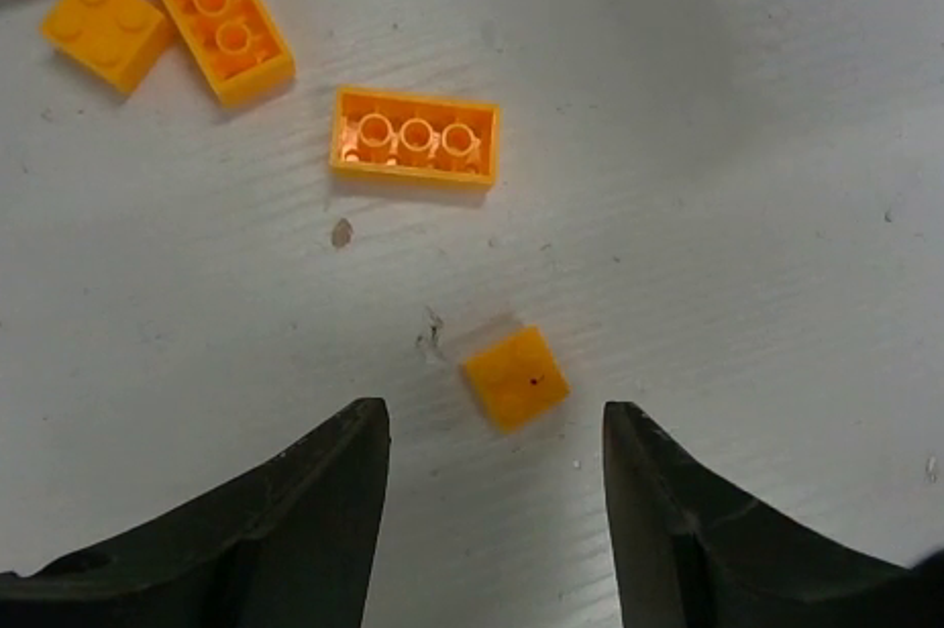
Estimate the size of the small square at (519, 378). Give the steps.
Actual span ≈ 1.7 cm
Endpoints: (479, 400), (553, 360)
Apparent span = √((553 − 479)² + (400 − 360)²) = 84 px
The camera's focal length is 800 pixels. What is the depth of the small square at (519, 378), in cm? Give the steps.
Depth = focal length × actual span / apparent span = 800 × 1.7 / 84 = 16.2 cm
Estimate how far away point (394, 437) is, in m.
0.161
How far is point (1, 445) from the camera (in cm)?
14.6
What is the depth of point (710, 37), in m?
0.177
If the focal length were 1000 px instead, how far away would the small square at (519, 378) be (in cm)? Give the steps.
Depth = focal length × actual span / apparent span = 1000 × 1.7 / 84 = 20.2 cm
